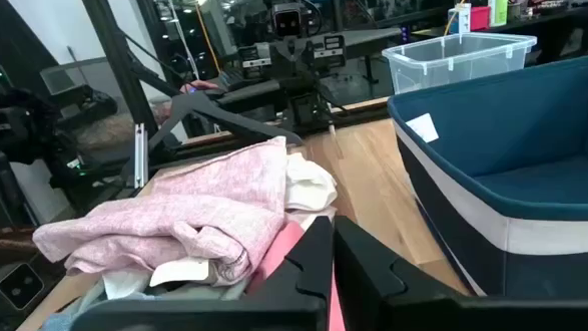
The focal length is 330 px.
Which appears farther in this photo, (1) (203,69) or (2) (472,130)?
(1) (203,69)

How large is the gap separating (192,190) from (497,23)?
2409 mm

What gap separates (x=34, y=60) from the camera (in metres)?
2.595

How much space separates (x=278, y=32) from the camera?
57.7 centimetres

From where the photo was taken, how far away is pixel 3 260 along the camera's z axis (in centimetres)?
41.4

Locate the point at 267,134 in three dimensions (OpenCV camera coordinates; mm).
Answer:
(-56, -66, 712)

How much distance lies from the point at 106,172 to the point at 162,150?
159 mm

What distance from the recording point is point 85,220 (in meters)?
0.384

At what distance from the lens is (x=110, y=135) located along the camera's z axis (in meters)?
0.902

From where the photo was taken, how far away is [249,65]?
22.38 inches

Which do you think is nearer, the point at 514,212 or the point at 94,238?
the point at 514,212

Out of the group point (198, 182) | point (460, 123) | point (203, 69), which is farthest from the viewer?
point (203, 69)

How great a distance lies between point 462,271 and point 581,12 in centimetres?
274.4

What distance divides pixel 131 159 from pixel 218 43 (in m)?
3.048

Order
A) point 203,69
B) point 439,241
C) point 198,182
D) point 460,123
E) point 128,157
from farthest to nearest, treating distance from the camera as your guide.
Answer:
1. point 203,69
2. point 128,157
3. point 198,182
4. point 460,123
5. point 439,241

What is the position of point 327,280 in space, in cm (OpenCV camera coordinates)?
(0.7, 2.3, 6.3)

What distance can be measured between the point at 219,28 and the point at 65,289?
3.505m

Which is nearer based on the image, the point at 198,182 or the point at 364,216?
the point at 364,216

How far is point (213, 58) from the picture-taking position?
3.495m

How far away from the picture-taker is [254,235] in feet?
1.081

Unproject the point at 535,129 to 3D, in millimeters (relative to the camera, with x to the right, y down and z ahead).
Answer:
(318, -47, 415)

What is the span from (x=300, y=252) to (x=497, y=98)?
0.438 m

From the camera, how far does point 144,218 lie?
36.0 cm
